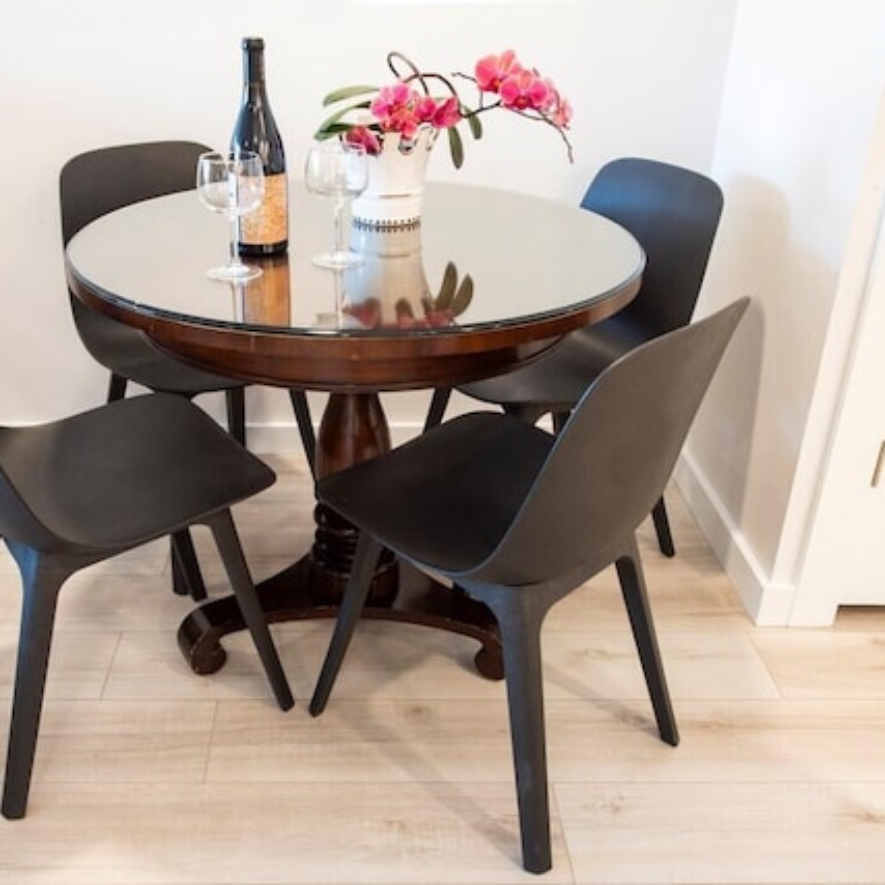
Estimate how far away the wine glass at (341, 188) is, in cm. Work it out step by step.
Endpoints: (337, 137), (329, 269)
Physical span ~ 20.8 cm
Span in pixels = sqrt((337 - 329)**2 + (269 - 137)**2) = 132 px
Focal length ~ 920 px
Distance from the camera = focal length * physical span / span in pixels = 920 * 20.8 / 132 = 145.0 cm
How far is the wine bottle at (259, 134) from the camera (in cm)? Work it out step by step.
Endpoints: (246, 37), (268, 255)
Physical span ~ 35.9 cm
Span in pixels = sqrt((268 - 246)**2 + (255 - 37)**2) = 219 px
Distance from the camera = focal length * physical span / span in pixels = 920 * 35.9 / 219 = 150.8 cm
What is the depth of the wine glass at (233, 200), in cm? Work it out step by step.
Endpoints: (231, 152), (231, 283)
Physical span ~ 19.9 cm
Span in pixels = 283 - 152 = 131 px
Distance from the camera = focal length * physical span / span in pixels = 920 * 19.9 / 131 = 139.8 cm
